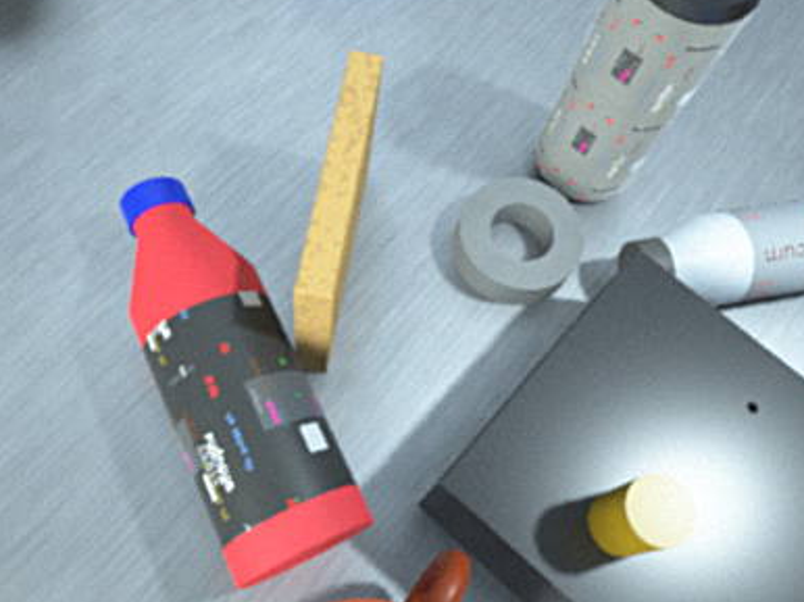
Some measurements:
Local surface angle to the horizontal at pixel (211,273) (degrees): 17
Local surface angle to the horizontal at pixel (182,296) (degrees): 12
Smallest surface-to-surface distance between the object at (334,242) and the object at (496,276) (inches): 2
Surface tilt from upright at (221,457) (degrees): 57
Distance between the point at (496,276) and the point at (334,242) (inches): 4
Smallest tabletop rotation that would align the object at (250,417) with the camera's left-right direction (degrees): 63
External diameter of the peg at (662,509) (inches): 1
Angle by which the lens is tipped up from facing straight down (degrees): 25
